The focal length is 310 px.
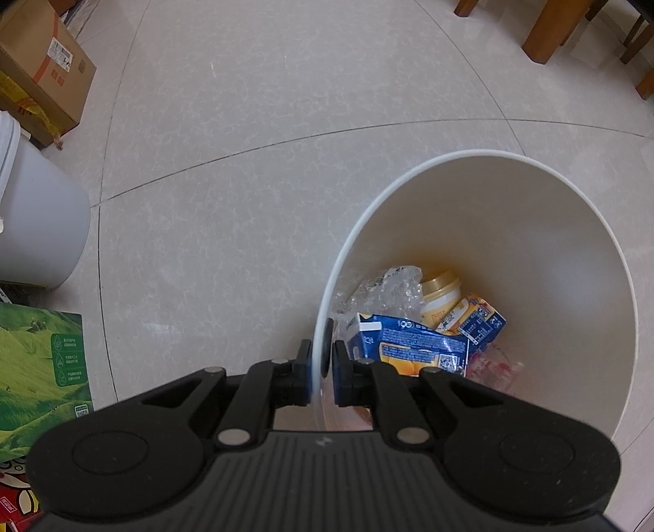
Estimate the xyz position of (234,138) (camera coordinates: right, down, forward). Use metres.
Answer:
(-0.148, -0.214, 0.433)

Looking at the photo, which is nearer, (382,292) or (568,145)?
(382,292)

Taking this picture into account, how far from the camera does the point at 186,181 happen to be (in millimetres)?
418

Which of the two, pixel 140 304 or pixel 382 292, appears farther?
pixel 140 304

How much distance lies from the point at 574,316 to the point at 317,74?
52.8 cm

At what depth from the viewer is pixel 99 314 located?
38.0 centimetres

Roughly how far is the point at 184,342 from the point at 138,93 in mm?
520

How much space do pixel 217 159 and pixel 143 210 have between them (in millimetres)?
144

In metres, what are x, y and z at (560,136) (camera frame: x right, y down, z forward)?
(0.498, -0.291, 0.456)

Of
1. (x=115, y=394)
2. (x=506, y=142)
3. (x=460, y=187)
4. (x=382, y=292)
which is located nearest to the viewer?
(x=460, y=187)

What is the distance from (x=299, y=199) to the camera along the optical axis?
1.358 feet

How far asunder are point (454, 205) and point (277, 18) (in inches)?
25.21

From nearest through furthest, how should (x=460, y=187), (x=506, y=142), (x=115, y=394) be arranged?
(x=460, y=187) < (x=115, y=394) < (x=506, y=142)

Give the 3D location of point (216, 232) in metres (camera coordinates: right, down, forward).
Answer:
(-0.157, -0.056, 0.404)

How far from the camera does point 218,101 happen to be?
1.470 ft

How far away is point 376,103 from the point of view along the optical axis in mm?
450

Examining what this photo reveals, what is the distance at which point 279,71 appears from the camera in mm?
462

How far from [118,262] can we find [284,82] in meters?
0.412

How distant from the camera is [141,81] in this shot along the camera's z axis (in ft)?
1.525

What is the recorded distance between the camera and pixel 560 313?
0.651ft

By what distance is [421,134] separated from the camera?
44.0 cm

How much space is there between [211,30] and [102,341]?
26.95 inches

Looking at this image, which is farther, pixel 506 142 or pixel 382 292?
pixel 506 142
